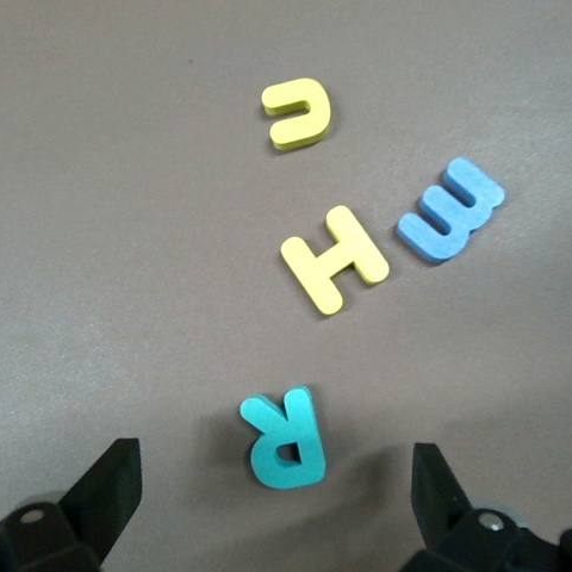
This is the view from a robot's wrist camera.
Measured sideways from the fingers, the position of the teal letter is 0.3 inches right.
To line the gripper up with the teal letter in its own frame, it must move 0.5 inches up.
